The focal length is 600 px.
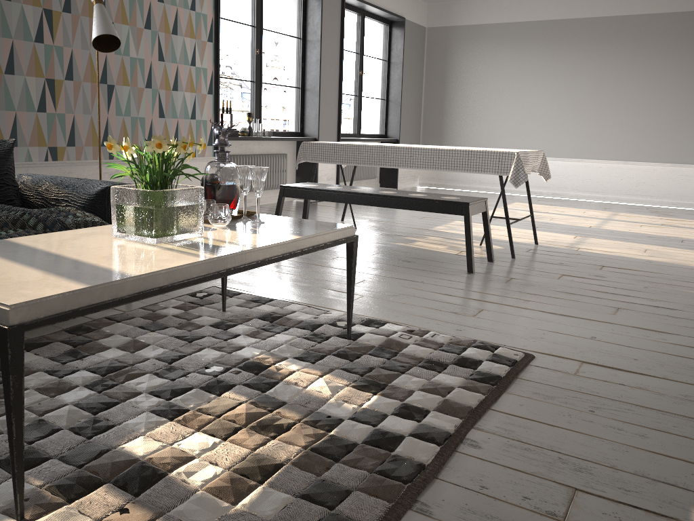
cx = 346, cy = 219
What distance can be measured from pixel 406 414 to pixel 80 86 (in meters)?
3.86

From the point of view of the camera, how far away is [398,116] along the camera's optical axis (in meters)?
9.32

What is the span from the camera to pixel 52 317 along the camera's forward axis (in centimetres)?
131

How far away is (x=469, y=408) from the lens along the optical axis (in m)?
1.93

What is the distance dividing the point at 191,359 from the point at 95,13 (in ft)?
7.88

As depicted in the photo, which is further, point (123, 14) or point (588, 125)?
point (588, 125)

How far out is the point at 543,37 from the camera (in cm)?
897

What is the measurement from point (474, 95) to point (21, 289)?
8.96 meters

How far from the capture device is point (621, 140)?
8582mm

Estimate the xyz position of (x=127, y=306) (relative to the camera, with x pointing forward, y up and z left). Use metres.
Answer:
(2.95, -0.43, 1.08)

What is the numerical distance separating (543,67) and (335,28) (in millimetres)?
3441

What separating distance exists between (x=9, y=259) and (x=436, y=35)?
29.8ft

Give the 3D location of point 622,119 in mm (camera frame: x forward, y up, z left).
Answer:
(8550, 1421, -3928)

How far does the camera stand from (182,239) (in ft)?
6.61

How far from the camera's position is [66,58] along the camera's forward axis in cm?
446

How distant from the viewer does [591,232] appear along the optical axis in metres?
5.81

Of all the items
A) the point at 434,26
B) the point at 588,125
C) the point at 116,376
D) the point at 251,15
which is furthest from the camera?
the point at 434,26

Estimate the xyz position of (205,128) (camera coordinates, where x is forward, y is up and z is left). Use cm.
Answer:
(576, 87, 136)

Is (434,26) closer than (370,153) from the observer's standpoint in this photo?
No

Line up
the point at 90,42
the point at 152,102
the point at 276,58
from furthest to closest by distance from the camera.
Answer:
1. the point at 276,58
2. the point at 152,102
3. the point at 90,42

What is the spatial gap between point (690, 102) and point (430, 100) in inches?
149

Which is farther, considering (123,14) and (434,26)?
(434,26)

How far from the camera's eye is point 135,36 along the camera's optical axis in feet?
16.3
